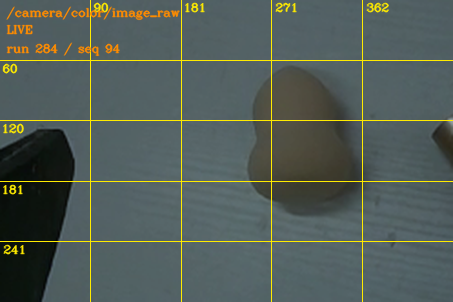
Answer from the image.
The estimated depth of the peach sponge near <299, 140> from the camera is 26.6 centimetres.
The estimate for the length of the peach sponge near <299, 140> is 5.4 centimetres.
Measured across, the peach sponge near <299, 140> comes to 3.4 centimetres.
